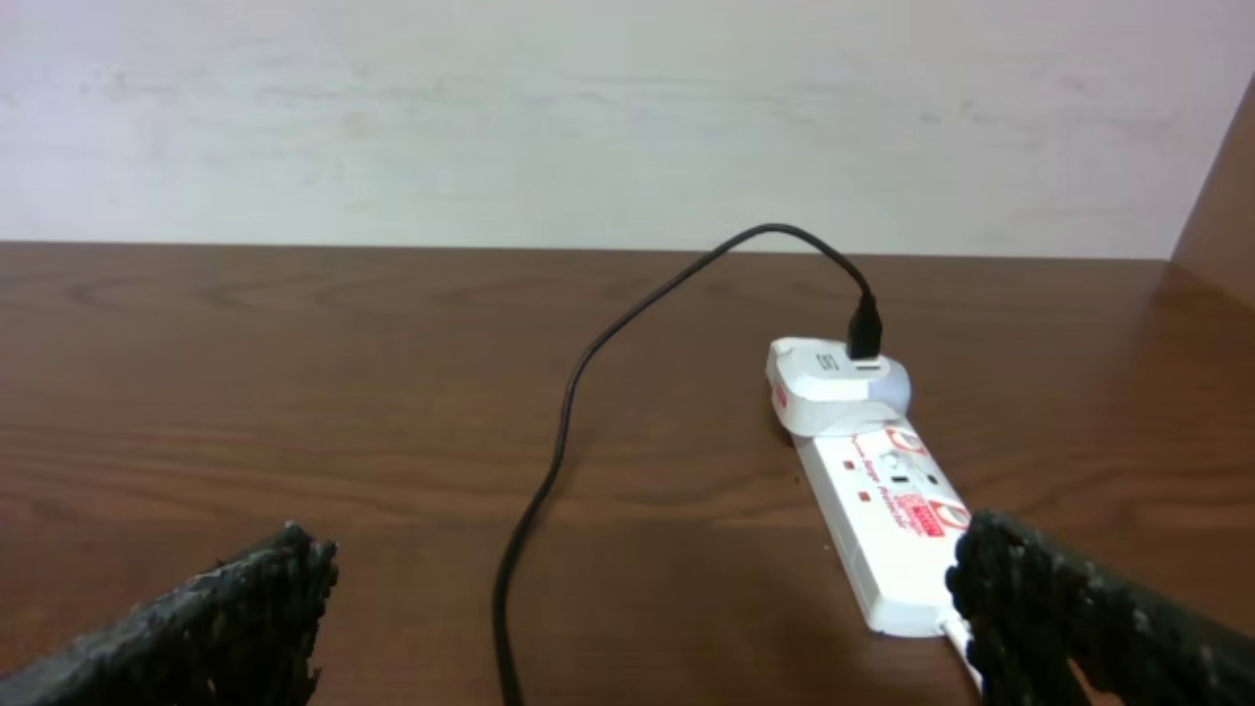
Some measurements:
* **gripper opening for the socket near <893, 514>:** 0.064 m.
